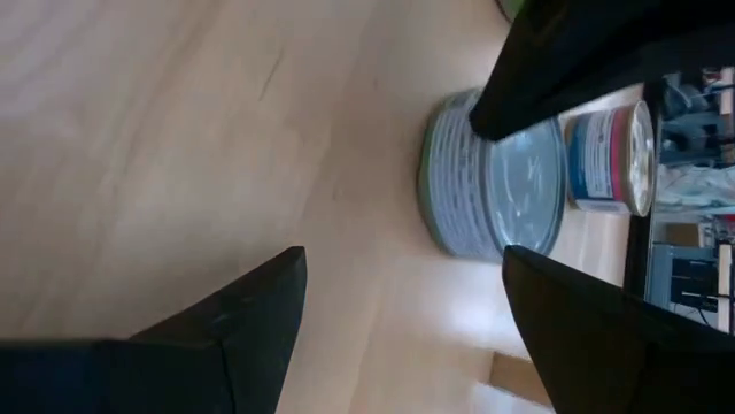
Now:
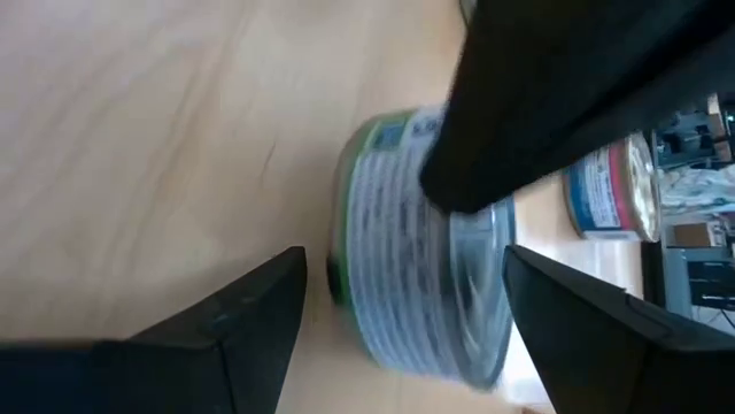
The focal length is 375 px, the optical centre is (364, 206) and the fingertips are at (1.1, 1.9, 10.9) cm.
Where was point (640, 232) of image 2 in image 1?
[630, 206]
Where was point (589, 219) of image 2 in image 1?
[583, 187]
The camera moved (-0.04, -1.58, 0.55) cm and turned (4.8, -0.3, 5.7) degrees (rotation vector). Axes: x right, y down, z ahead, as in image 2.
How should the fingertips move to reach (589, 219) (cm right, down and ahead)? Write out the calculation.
Match in image 1: (583, 187)
Lens distortion: small
With the camera's turn undone = (583, 187) rotated by (-4.8, 0.3, -5.7) degrees = (584, 197)
Parallax in y = 197 - 219 = -22 px
Pixels from centre = 197 - 206 = -9 px
Depth = (focal length * move down - pixels from centre * move ahead) / parallax = (375 * (-1.58) - (-9) * 0.55) / (-22) = (-592.5 - (-4.95)) / (-22) = -587.55 / (-22) = 26.7 cm
Right of the camera ≈ 16.2 cm
Down from the camera ≈ 0.9 cm
Offset = (right, down, depth) - fingertips = (16.2, 0.9, 26.7) - (1.1, 1.9, 10.9) = (15.1, -1.0, 15.8) cm
Between the fingers? no
